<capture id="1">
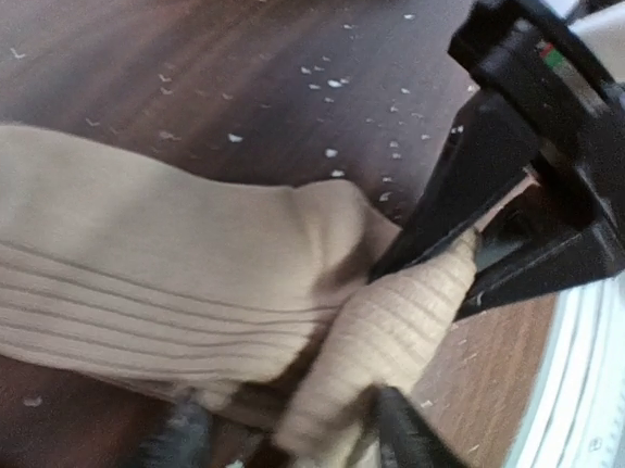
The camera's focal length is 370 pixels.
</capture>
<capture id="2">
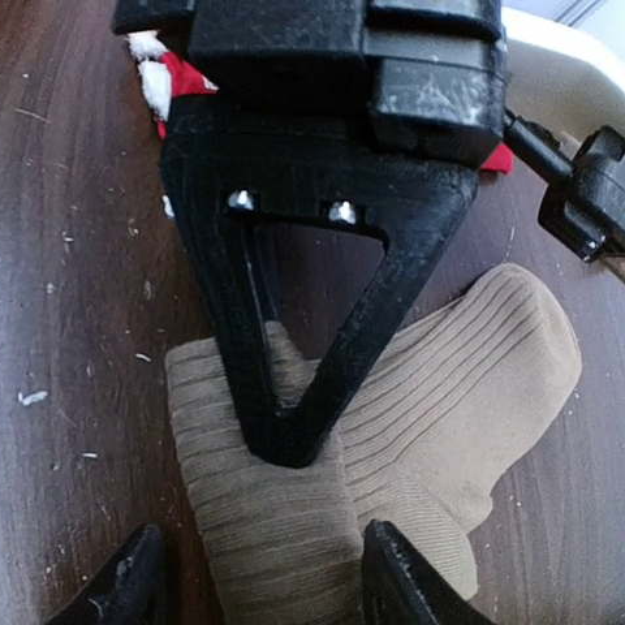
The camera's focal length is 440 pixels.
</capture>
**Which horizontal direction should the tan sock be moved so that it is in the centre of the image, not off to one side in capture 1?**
right

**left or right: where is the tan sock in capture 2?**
right

